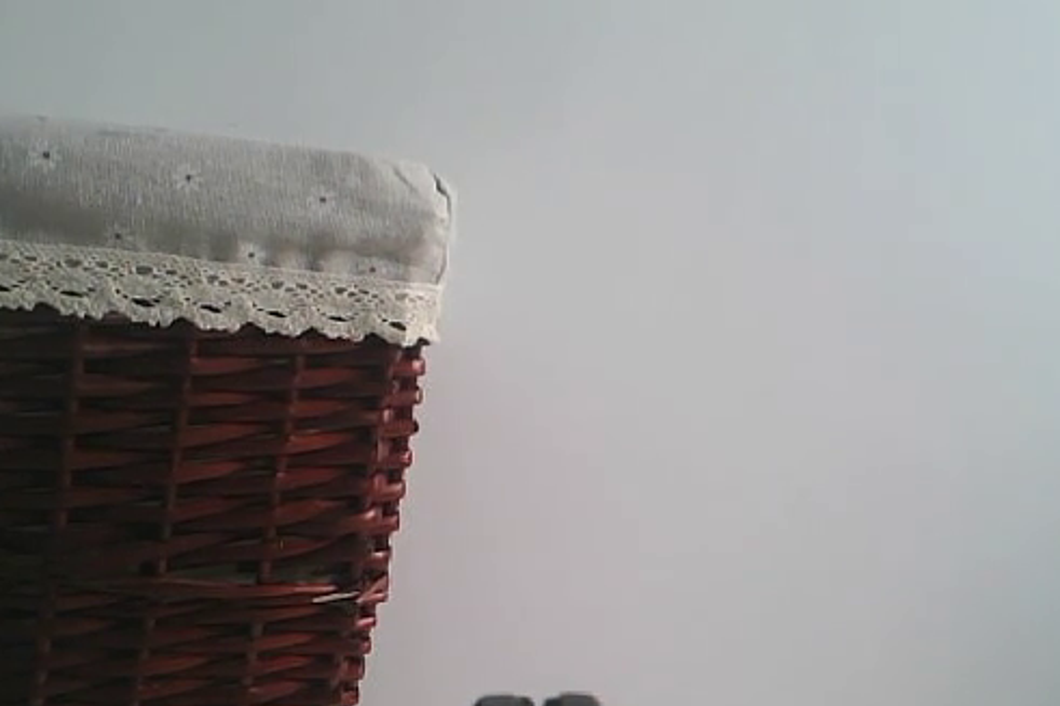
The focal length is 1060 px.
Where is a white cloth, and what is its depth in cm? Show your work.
Location: (14, 214)
Edges: (134, 318), (151, 131)
Span in pixels = sqrt((151 - 134)^2 + (318 - 131)^2) = 188 px
Physical span ≈ 6.7 cm
Distance from the camera = focal length * physical span / span in pixels = 1060 * 6.7 / 188 = 37.8 cm
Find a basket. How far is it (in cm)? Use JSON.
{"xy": [119, 523], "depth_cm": 41.6}
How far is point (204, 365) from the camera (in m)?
0.41
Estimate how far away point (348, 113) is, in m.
0.61
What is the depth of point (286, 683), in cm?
45.3
